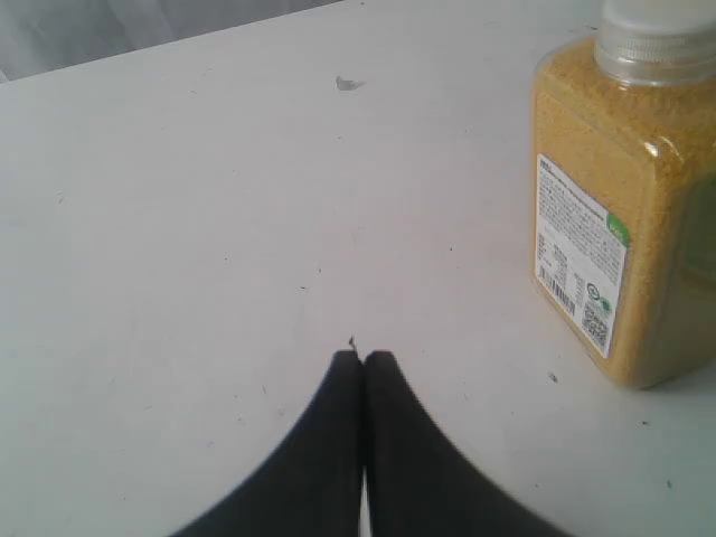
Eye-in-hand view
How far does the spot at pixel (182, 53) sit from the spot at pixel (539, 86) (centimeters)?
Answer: 54.6 cm
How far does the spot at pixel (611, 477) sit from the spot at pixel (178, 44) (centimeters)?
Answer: 67.1 cm
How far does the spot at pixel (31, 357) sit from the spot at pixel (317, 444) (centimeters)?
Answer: 33.0 cm
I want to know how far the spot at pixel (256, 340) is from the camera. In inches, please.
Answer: 12.4 in
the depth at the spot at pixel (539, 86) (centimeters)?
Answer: 23.9 cm
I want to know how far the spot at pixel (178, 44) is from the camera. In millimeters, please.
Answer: 698 mm
